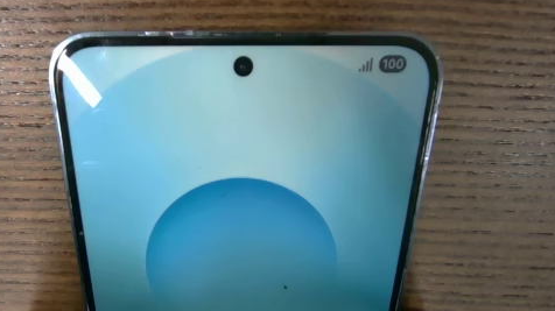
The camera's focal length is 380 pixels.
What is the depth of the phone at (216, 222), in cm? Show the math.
Physical size ≈ 7.1 cm
Edges: (72, 222), (412, 222)
Size in the image = 412 - 72 = 340 px
Distance = focal length × physical size / size in the image = 380 × 7.1 / 340 = 7.9 cm
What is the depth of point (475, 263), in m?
0.09
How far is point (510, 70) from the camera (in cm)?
7.6
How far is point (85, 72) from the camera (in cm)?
6.9
